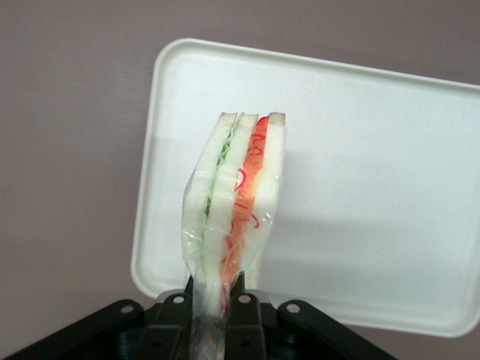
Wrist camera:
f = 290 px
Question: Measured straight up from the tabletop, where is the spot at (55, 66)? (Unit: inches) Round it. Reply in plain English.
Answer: Its height is 0 in.

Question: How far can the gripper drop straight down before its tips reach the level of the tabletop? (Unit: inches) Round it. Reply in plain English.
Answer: The drop is 6 in.

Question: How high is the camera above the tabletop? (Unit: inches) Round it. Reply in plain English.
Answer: It's 12 in up.

